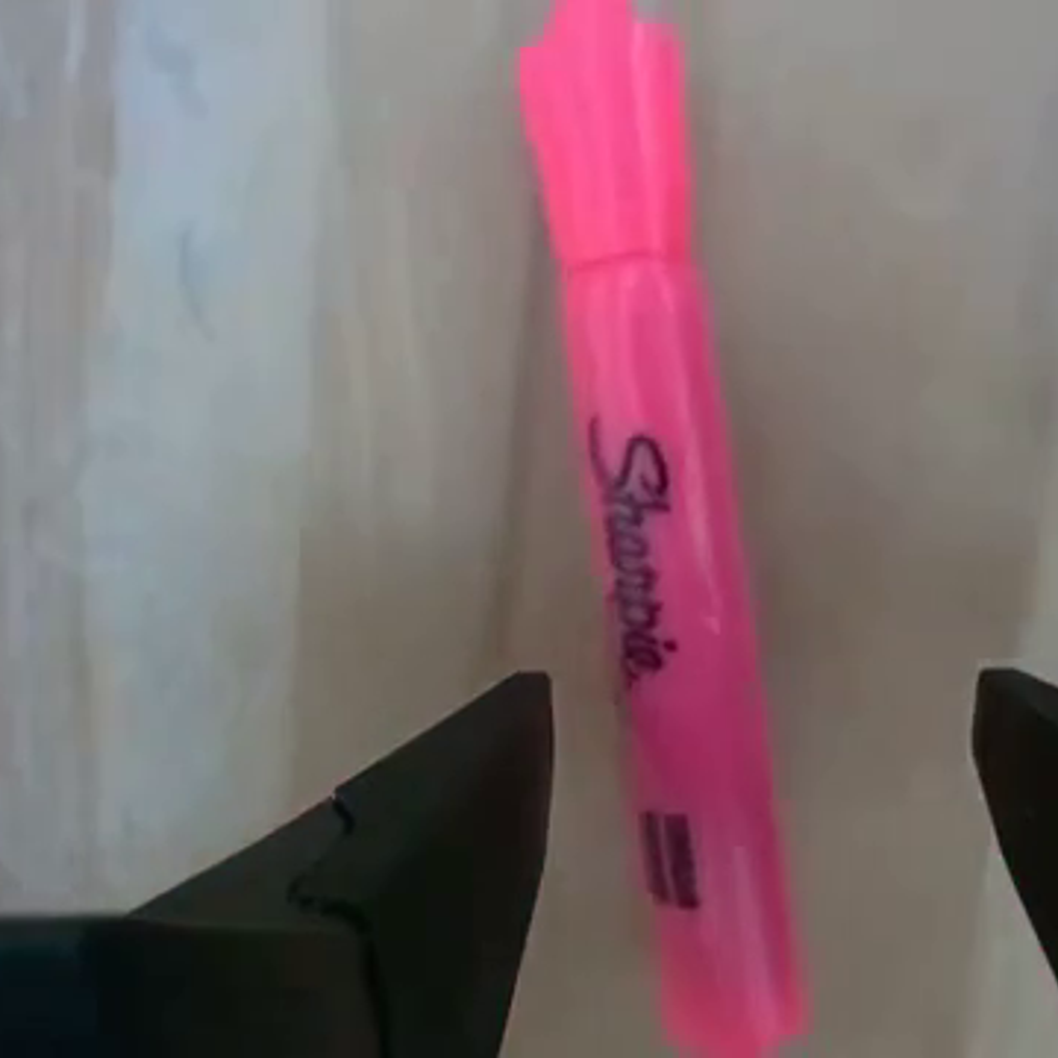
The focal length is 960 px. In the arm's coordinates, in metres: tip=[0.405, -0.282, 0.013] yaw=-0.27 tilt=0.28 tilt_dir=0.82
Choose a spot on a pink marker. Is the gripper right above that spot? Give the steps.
Pink marker: pixel (659, 589)
Going straight down, the gripper lands at: (757, 704)
Error right in the image ≈ -0.012 m
Error up in the image ≈ 0.013 m
Image right, in the arm's axes = (cos(yaw), sin(yaw)) = (cos(-0.27), sin(-0.27)) = (0.964, -0.267)
Image up, in the arm's axes = (-sin(yaw), cos(yaw)) = (0.267, 0.964)
Move = error right · image right + error up · image up = -0.012 · (0.964, -0.267) + 0.013 · (0.267, 0.964) = (-0.008, 0.016) m
New position = tip + move = (0.405, -0.282) + (-0.008, 0.016) = (0.397, -0.266) m
Length of the move = √((-0.008)² + 0.016²) = 0.018 m
Lined up (within 0.02 m)? 0.018 < 0.02, so yes
